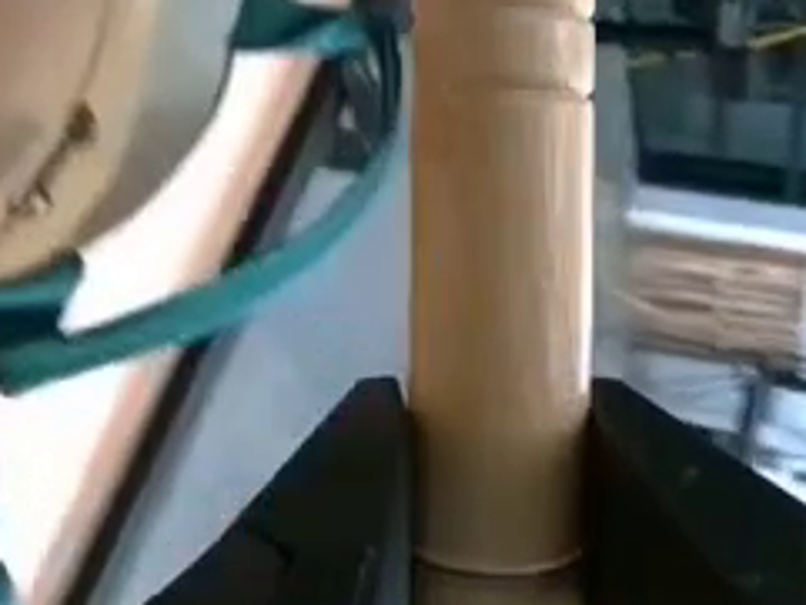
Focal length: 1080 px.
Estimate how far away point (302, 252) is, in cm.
22.1
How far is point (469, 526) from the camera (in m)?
0.09
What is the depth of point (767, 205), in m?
5.38
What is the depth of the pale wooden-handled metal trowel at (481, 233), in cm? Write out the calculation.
Real size ≈ 1.5 cm
Endpoints: (414, 233), (594, 234)
Size in the image = √((594 - 414)² + (234 - 233)²) = 180 px
Distance from the camera = focal length · real size / size in the image = 1080 · 1.5 / 180 = 9.0 cm
